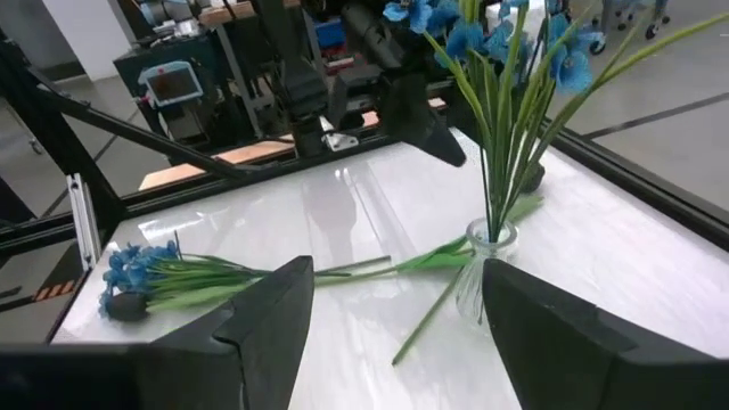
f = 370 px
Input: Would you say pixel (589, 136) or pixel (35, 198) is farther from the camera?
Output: Pixel (35, 198)
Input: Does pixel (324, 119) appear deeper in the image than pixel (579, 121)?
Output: No
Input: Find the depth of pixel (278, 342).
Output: ~0.07 m
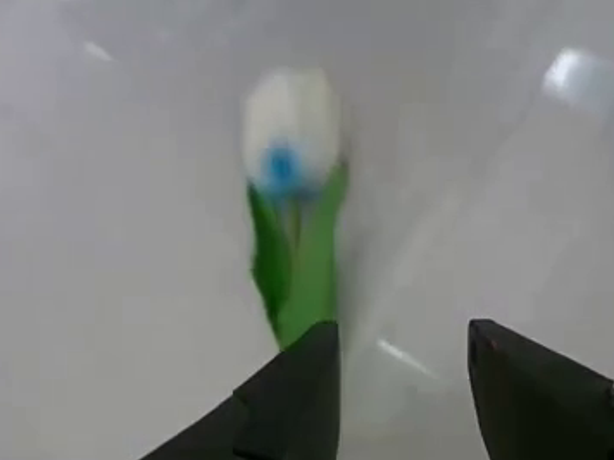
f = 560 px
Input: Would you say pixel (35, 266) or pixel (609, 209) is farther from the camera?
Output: Pixel (35, 266)
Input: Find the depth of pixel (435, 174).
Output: ~0.22 m
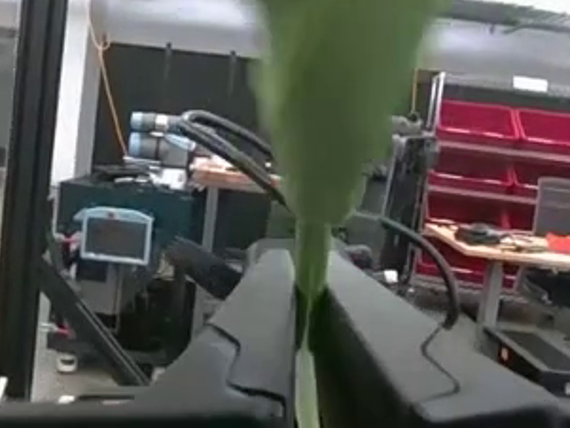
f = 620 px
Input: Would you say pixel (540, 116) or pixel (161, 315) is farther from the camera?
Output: Pixel (540, 116)
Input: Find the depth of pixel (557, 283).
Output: ~3.40 m
